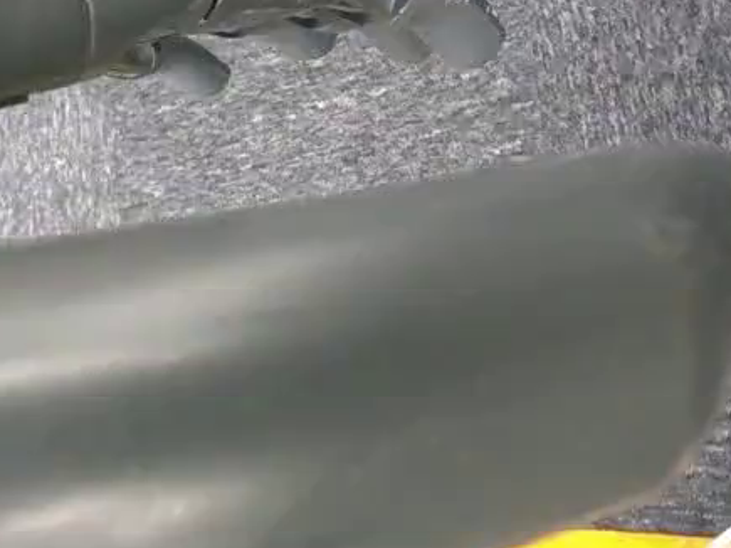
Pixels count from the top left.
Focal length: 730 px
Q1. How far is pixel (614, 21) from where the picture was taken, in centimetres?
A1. approximately 57.4 centimetres

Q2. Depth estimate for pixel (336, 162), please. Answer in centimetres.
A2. approximately 66.9 centimetres

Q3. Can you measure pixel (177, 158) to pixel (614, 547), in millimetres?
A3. approximately 531 millimetres

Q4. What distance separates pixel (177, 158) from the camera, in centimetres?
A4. approximately 74.9 centimetres

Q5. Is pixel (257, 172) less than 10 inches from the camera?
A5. no

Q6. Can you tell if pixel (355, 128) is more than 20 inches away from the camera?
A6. yes

